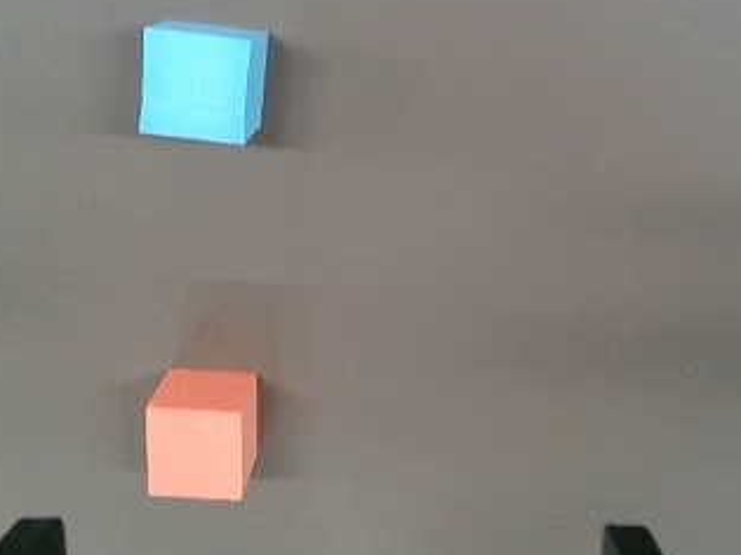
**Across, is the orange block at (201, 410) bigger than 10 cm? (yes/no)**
no

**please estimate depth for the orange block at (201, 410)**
56.7 cm

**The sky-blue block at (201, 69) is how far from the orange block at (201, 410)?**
21.2 cm

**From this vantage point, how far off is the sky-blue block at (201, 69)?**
50.6 cm

